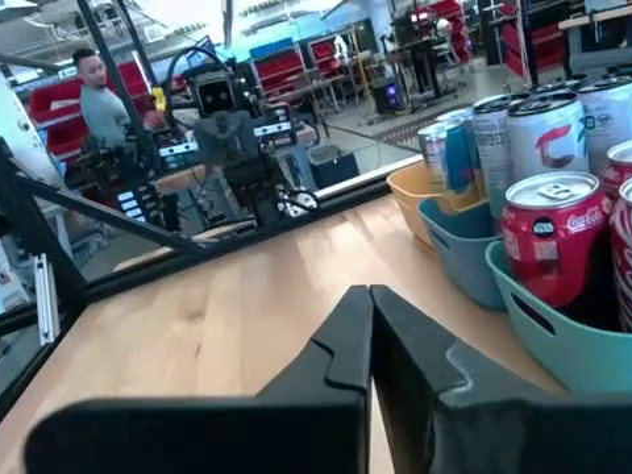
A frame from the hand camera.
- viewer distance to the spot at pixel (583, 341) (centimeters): 23.1
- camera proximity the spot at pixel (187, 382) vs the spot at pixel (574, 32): spot at pixel (187, 382)
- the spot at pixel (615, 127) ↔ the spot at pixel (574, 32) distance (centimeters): 275.7
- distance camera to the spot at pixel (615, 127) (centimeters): 33.1
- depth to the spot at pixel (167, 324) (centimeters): 61.2
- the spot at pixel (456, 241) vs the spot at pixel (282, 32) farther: spot at pixel (282, 32)
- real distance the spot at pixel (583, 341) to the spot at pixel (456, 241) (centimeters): 15.5
